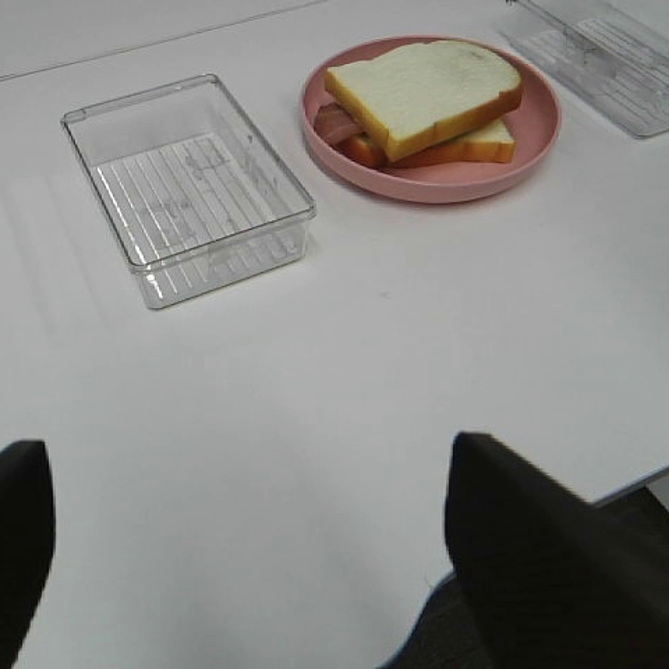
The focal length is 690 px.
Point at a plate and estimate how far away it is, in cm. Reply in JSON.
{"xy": [452, 181], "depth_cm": 54.1}
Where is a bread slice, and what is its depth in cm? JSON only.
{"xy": [421, 94], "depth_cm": 54.0}
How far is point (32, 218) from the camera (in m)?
0.540
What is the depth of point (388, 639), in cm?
33.3
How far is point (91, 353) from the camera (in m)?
0.451
